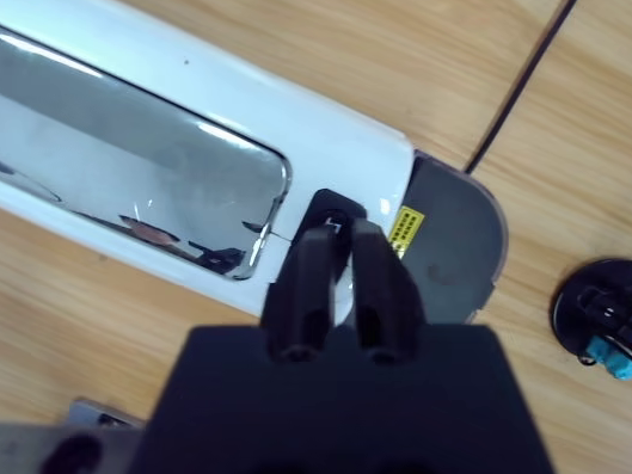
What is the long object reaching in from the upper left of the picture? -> A white device with a glossy panel
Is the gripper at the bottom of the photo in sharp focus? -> No, the dark gripper close to the camera looks blurry.
Depth comparison between the point at (605, 355) and pixel (202, 270): which is farther? -> The point at (605, 355)
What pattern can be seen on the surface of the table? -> It has a light brown wood-grain pattern.
